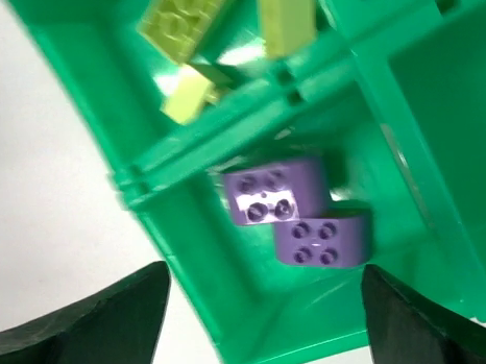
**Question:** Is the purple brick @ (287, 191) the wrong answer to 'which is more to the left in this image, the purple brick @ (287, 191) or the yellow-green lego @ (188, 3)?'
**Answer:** yes

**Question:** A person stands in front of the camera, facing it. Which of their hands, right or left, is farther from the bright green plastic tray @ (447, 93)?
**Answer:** right

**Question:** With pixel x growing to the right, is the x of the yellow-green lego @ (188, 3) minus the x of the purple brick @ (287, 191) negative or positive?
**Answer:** negative

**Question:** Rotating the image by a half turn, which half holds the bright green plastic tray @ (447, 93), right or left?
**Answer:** left

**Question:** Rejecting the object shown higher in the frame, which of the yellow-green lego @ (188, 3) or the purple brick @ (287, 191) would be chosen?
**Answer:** the purple brick

